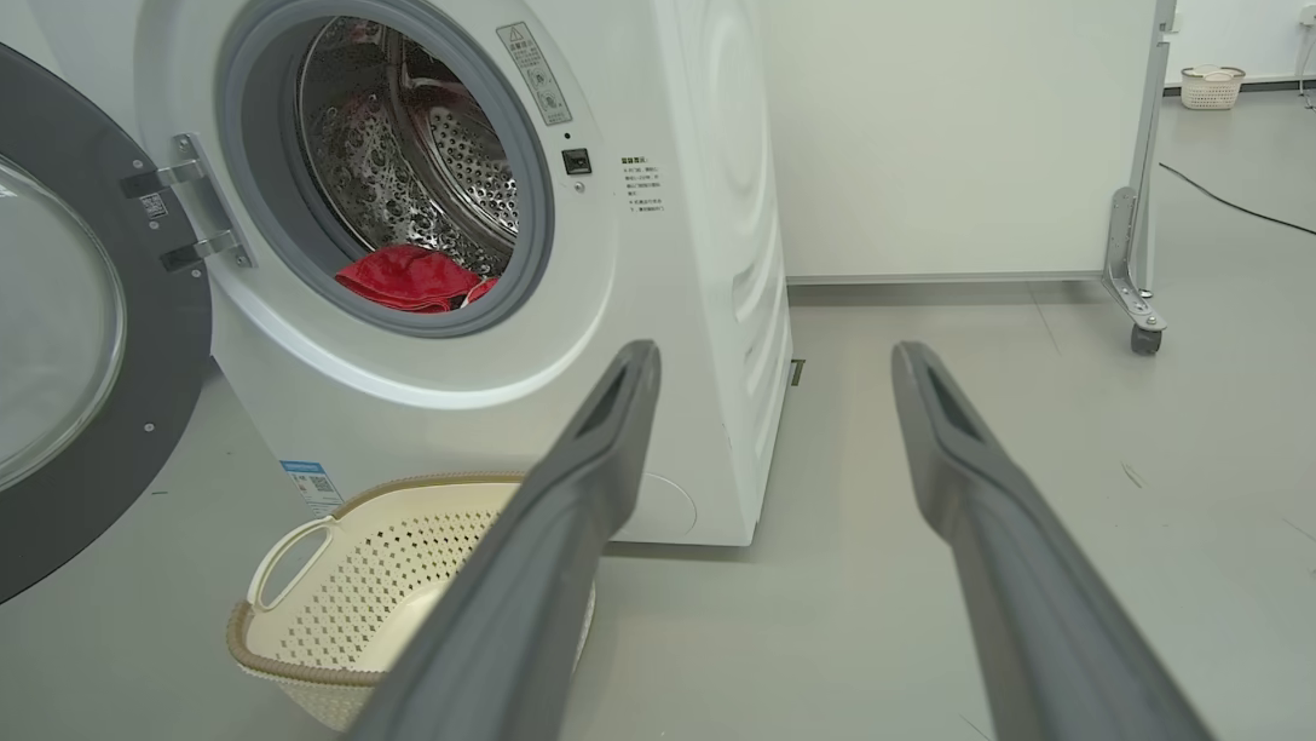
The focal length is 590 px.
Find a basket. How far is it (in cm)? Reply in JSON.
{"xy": [319, 639], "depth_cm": 59.4}
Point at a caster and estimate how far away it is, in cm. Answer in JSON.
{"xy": [1142, 339], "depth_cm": 96.8}
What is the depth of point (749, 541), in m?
0.691
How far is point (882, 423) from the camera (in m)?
0.916
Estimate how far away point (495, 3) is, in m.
0.458
